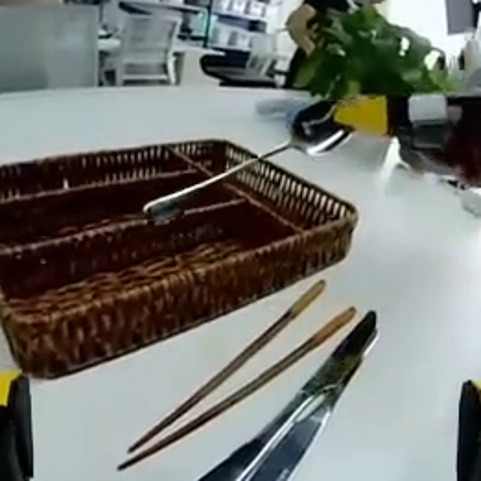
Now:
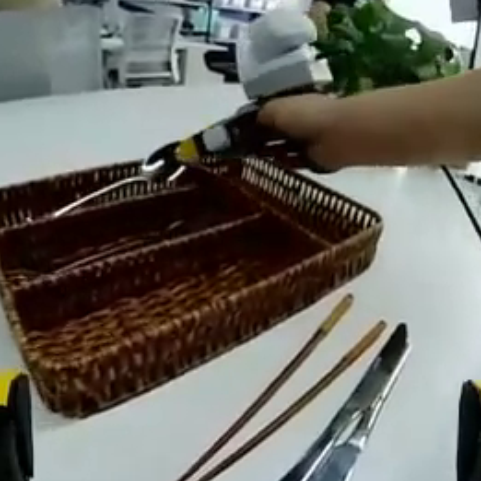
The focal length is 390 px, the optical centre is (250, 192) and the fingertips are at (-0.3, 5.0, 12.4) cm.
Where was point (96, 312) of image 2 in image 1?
[73, 284]
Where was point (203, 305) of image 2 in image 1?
[172, 275]
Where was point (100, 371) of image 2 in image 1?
[69, 330]
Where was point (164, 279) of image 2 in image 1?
[141, 257]
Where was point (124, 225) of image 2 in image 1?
[106, 206]
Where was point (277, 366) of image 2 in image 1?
[244, 343]
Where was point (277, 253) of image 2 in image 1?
[252, 239]
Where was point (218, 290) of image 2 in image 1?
[190, 267]
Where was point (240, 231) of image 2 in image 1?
[217, 215]
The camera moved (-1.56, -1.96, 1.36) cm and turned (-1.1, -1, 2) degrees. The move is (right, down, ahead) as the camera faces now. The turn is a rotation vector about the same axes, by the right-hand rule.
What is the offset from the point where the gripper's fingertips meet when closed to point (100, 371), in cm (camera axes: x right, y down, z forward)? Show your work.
In image 1: (69, 330)
Lens distortion: too large to triangulate
Estimated depth ≈ 18.8 cm
Right of the camera ≈ -8.3 cm
Down from the camera ≈ 9.9 cm
From the fingertips = (right, down, depth) - fingertips = (-8.3, 9.9, 18.8) - (-0.3, 5.0, 12.4) = (-8.0, 4.9, 6.4) cm
Would the fingertips close on that exact spot? no
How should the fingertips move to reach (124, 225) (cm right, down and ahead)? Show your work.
In image 1: (106, 206)
Lens distortion: small
With the camera's turn undone = (106, 206) rotated by (1.1, 1, -2) degrees = (114, 203)
Parallax in y = 203 - 225 = -22 px
Pixels from centre = 203 - 192 = 11 px
Depth = (focal length · move down - pixels from centre · move ahead) / parallax = (390 · (-1.96) - 11 · 1.36) / (-22) = (-764.4 - 14.96) / (-22) = -779.36 / (-22) = 35.4 cm
Right of the camera ≈ -11.9 cm
Down from the camera ≈ 3.1 cm
From the fingertips = (right, down, depth) - fingertips = (-11.9, 3.1, 35.4) - (-0.3, 5.0, 12.4) = (-11.6, -1.9, 23.0) cm
Would the fingertips close on that exact spot? no
